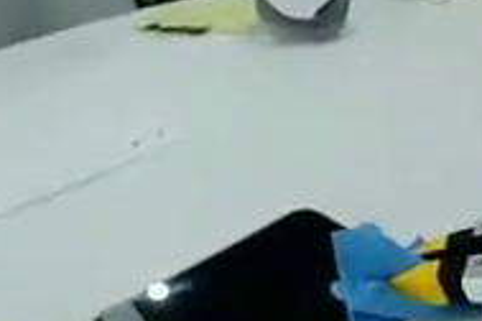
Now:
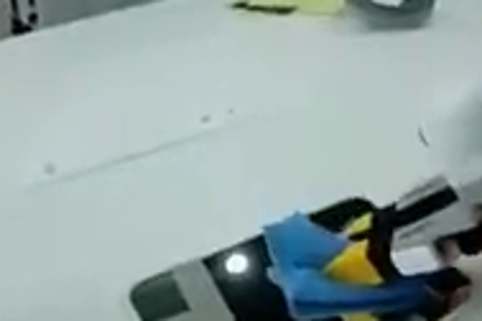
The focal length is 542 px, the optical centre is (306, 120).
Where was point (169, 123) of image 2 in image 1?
[100, 150]
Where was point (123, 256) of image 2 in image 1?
[77, 285]
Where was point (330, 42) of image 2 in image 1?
[250, 58]
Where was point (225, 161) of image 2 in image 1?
[165, 184]
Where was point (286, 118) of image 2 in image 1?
[218, 136]
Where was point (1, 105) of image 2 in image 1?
out of view
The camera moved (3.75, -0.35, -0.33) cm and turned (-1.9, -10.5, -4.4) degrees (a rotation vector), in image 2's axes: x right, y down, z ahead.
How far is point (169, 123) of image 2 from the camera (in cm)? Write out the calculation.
Match in image 1: (100, 150)
Lens distortion: too large to triangulate
Depth by eye ~ 65.3 cm
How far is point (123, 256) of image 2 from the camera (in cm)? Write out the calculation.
Match in image 1: (77, 285)
Lens distortion: too large to triangulate
Depth by eye ~ 44.4 cm
